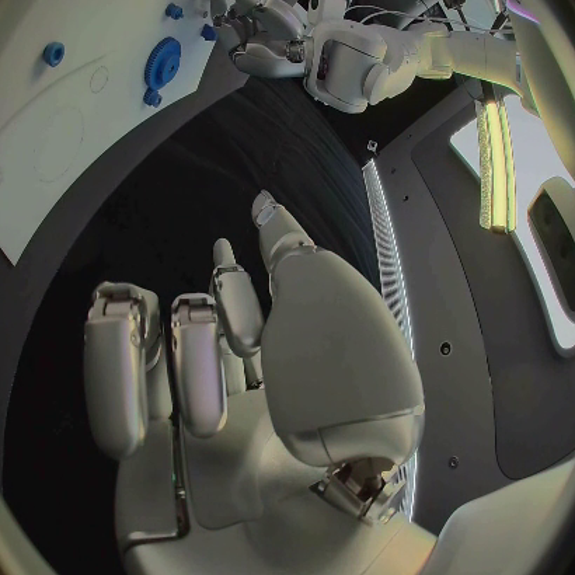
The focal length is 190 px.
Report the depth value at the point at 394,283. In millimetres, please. Approximately 1561 mm
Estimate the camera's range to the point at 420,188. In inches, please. Approximately 69.7 in
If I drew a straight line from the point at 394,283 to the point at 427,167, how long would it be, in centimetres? Approximately 135.4 cm
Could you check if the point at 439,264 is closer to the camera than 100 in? Yep
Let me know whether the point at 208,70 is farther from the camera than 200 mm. Yep
